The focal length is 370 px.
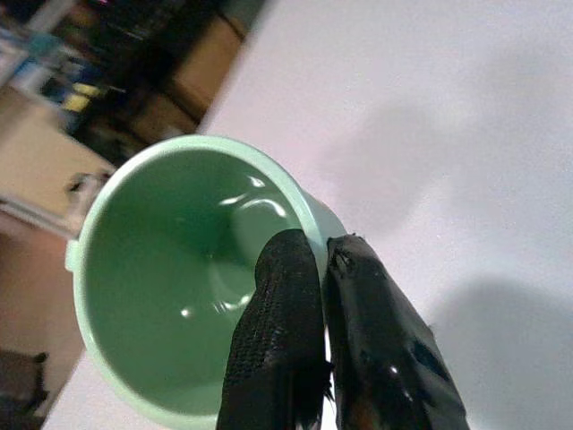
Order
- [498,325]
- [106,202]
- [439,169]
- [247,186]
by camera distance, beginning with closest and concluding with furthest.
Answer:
[106,202] < [247,186] < [498,325] < [439,169]

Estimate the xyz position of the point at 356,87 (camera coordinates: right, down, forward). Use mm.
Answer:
(82, -155, 442)

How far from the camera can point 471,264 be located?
24.4 centimetres

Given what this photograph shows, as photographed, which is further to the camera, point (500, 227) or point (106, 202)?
point (500, 227)

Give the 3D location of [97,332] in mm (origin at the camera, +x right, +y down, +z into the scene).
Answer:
(-58, 35, 109)

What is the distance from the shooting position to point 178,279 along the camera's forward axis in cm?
15.8

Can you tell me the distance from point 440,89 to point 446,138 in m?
0.068

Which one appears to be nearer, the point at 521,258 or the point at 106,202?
the point at 106,202

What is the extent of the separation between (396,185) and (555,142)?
11.7 cm

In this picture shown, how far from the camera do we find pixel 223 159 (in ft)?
0.391

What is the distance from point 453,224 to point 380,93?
200 mm

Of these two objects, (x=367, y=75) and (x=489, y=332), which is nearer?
(x=489, y=332)

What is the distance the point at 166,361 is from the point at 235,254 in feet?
0.190

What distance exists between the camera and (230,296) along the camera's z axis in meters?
0.170

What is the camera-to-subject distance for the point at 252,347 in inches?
2.42

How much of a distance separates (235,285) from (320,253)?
3.50 inches

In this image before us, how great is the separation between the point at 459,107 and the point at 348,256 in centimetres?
30.2

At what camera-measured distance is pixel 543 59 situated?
0.295 m

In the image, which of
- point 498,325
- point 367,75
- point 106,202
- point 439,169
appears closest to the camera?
point 106,202

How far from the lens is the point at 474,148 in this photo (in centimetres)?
29.2

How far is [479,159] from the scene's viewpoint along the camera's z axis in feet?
0.928

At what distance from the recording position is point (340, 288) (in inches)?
2.75

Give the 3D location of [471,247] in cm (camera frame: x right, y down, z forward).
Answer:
(12.5, 2.3, 25.0)
